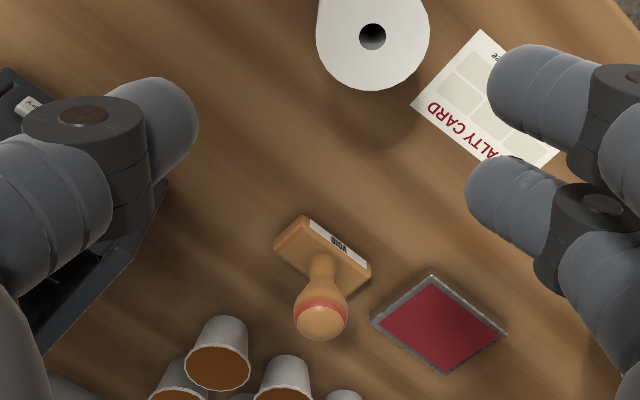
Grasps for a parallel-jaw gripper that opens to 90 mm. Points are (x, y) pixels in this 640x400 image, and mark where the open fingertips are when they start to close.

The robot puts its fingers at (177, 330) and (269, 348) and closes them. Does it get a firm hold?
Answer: Yes

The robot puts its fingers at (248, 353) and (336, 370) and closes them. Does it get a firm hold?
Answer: No

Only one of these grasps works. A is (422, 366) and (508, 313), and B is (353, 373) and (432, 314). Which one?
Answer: A

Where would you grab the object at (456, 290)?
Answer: [[395, 349], [482, 287]]

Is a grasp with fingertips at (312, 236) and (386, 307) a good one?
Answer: No

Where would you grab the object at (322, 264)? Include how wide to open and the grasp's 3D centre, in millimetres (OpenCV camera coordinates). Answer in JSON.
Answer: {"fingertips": [[272, 263], [372, 315]], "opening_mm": 71, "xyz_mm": [2, 53, 344]}

